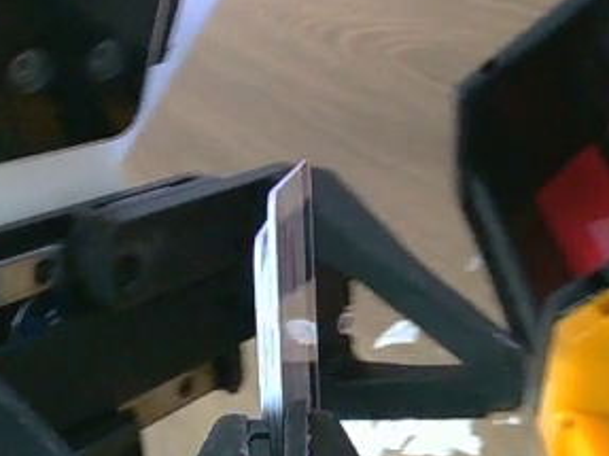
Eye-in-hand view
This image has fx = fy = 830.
Estimate the distance from the camera to pixel <470, 268>. Give it in inches.
=> 15.9 inches.
Depth-wise, pixel <198, 128> or pixel <100, 26>: which comes first?
=> Pixel <100, 26>.
I'm wondering how far pixel <198, 128> is from pixel <584, 321>. Give it in inches.
=> 18.3 inches.
Estimate the distance that separates pixel <162, 13> and pixel <470, 268>. Give it in inches.
=> 10.4 inches.
how far is it pixel <240, 238> to pixel <100, 26>
Give it in inches.
=> 2.6 inches.
Where along the depth axis is pixel <584, 321>, counting from the camera in inches?
=> 10.1 inches.
